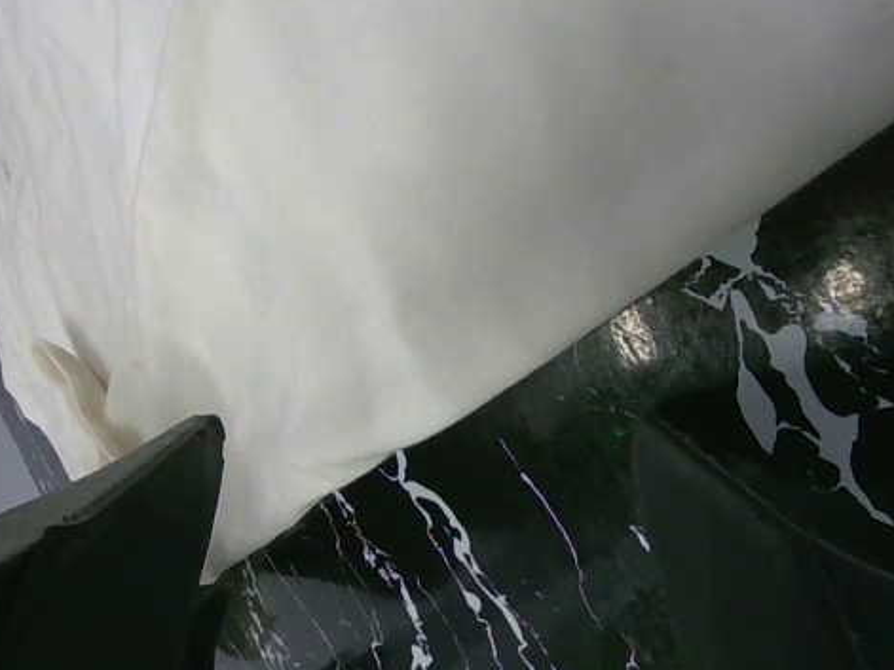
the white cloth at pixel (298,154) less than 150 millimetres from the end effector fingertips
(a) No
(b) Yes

b

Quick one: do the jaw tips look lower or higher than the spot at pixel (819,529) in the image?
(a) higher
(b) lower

a

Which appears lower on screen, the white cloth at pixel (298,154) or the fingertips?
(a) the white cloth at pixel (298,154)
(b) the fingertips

b

